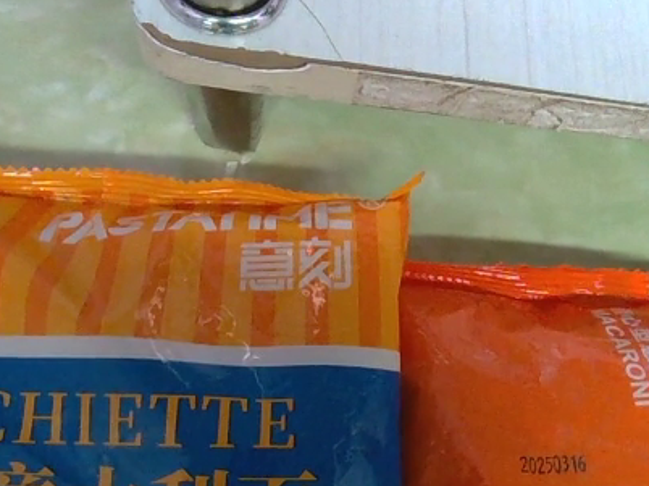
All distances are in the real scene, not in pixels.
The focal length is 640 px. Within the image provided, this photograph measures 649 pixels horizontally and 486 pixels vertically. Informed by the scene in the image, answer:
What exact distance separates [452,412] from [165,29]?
114mm

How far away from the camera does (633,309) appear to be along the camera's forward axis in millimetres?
181

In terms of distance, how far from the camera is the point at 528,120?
0.175 metres

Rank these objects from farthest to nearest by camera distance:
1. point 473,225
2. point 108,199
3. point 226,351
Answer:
point 473,225 → point 108,199 → point 226,351

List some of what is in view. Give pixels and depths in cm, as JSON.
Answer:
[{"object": "blue-orange bag", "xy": [104, 389], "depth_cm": 13.8}, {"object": "orange bag", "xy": [588, 406], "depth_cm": 15.1}]

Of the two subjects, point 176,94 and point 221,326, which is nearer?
point 221,326

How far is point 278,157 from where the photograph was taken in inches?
8.69

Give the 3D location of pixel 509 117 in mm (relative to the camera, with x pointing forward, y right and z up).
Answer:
(175, 51, 35)

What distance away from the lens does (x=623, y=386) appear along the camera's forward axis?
15.3cm

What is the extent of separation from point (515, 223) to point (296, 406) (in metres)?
0.119

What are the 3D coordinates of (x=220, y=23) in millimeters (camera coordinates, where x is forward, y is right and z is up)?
(157, -24, 52)

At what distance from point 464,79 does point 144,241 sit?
90 mm

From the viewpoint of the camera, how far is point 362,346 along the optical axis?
149 mm

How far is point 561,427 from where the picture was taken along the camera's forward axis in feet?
0.486

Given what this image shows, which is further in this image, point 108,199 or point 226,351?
point 108,199

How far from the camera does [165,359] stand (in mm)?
142

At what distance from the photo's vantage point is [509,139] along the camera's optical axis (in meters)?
0.236

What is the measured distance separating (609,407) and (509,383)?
26mm
